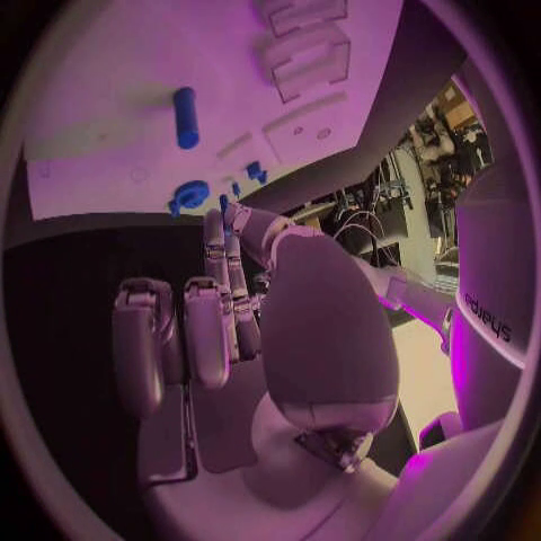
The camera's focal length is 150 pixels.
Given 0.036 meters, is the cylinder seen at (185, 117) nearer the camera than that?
nope
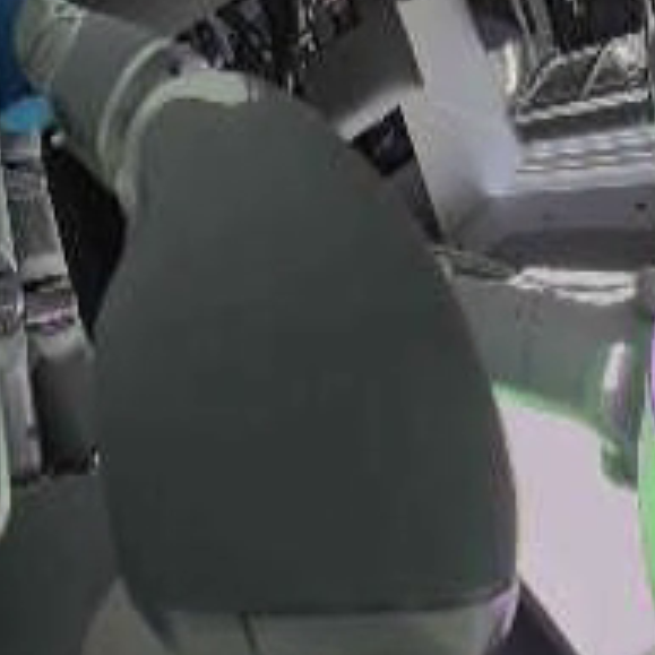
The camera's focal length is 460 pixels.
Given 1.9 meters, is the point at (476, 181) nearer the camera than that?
nope
